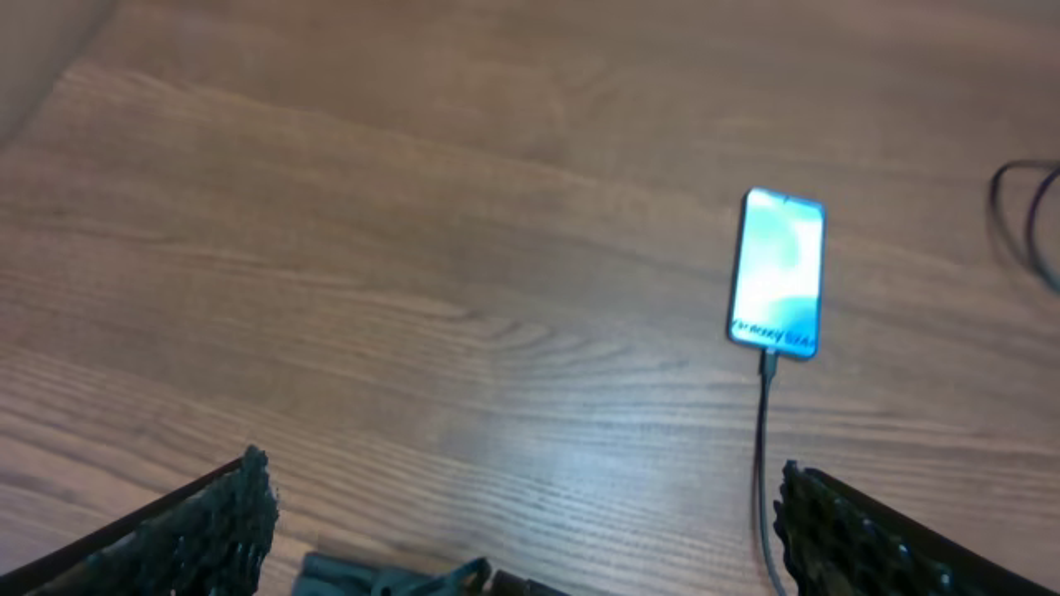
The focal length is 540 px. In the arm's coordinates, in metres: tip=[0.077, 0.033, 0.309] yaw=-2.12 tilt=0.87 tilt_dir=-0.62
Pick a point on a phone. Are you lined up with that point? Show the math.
Phone: at (774, 308)
Going straight down, the gripper lands at: (490, 521)
Gap right in the image: about 0.240 m
Gap up in the image: about 0.173 m
Image right, in the arm's axes = (cos(yaw), sin(yaw)) = (cos(-2.12), sin(-2.12)) = (-0.522, -0.853)
Image up, in the arm's axes = (-sin(yaw), cos(yaw)) = (0.853, -0.522)
Move = gap right * image right + gap up * image up = 0.240 * (-0.522, -0.853) + 0.173 * (0.853, -0.522) = (0.022, -0.295) m
New position = tip + move = (0.077, 0.033) + (0.022, -0.295) = (0.099, -0.262) m
Length of the move = sqrt(0.022^2 + (-0.295)^2) = 0.296 m
Lined up (within 0.02 m)? 0.296 >= 0.02, so no
